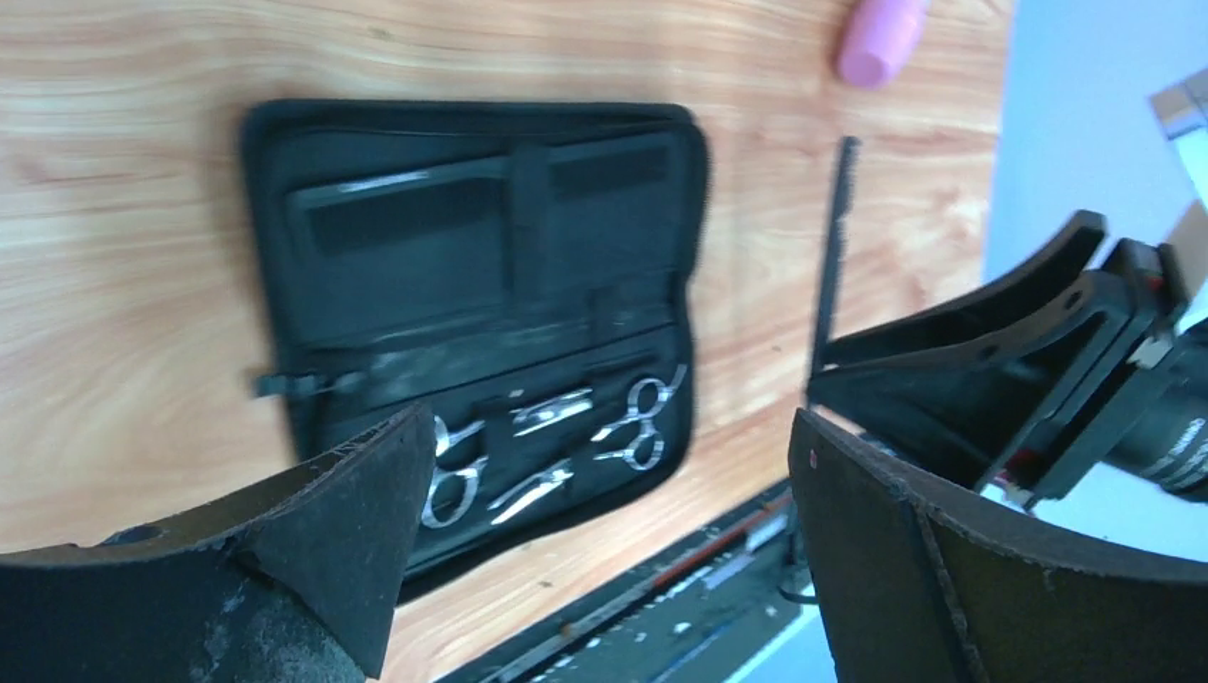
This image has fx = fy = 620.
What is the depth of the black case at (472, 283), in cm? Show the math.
Physical size ≈ 21.1 cm
Edge pixels: (469, 567), (475, 104)
Size in pixels = sqrt((475 - 469)^2 + (567 - 104)^2) = 463 px
Depth = focal length * physical size / size in pixels = 620 * 21.1 / 463 = 28.3 cm
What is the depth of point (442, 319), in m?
0.267
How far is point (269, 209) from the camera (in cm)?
20.9
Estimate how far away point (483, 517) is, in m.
0.295
